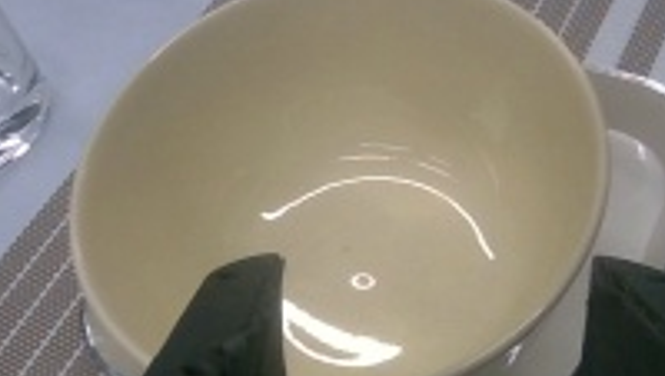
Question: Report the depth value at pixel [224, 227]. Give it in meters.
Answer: 0.210

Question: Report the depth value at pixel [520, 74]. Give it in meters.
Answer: 0.183

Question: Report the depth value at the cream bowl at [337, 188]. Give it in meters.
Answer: 0.222

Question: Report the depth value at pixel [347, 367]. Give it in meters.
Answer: 0.192

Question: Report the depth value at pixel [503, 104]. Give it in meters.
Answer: 0.192

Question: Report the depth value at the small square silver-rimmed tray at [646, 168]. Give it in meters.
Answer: 0.224

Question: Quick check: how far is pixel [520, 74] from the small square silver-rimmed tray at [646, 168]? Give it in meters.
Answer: 0.069

